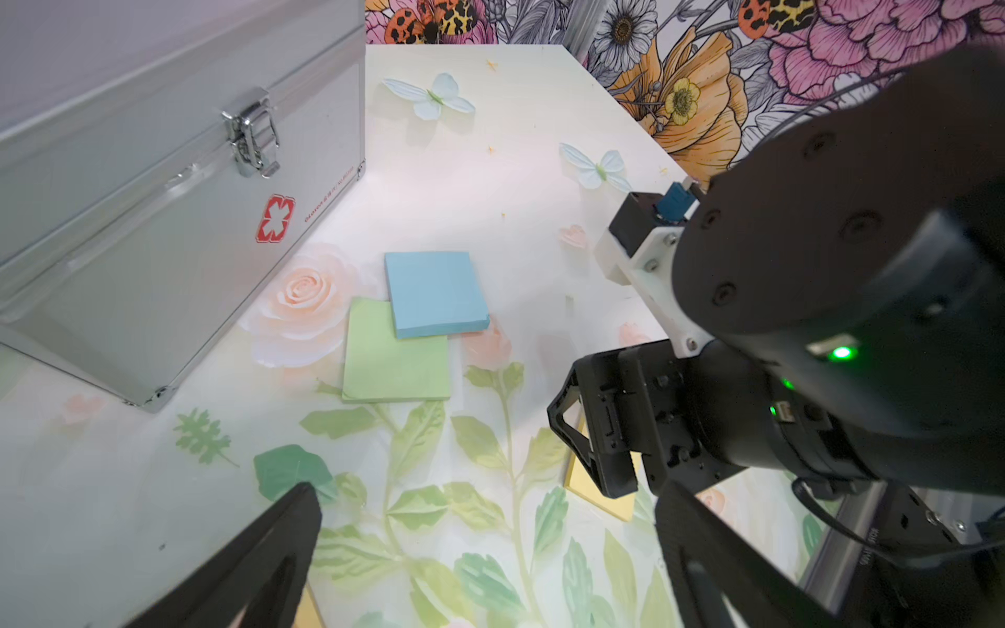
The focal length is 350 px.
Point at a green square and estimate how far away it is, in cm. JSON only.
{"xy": [395, 369], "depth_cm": 26.8}
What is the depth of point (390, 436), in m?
0.248
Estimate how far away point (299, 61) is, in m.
0.209
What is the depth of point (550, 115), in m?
0.534
